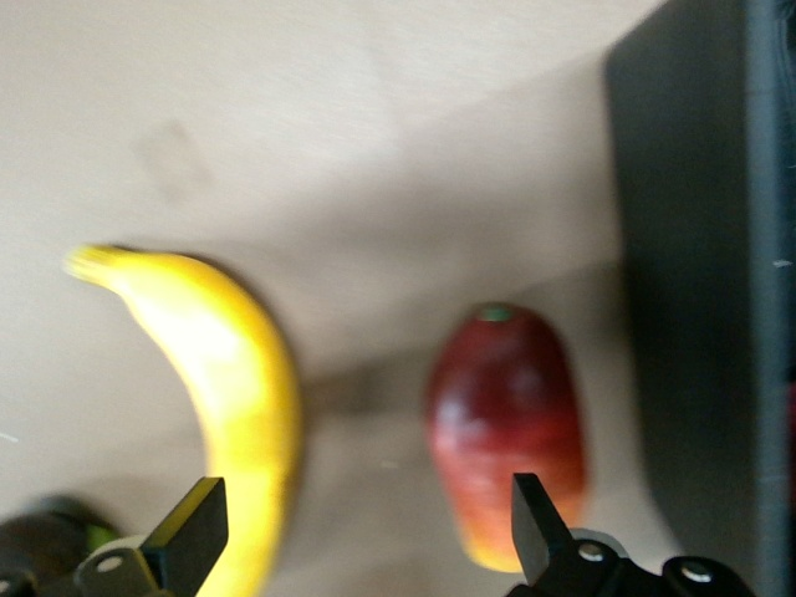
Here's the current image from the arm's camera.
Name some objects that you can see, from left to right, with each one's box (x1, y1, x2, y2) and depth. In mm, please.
yellow banana: [66, 245, 302, 597]; 194 mm
red mango: [425, 303, 587, 572]; 174 mm

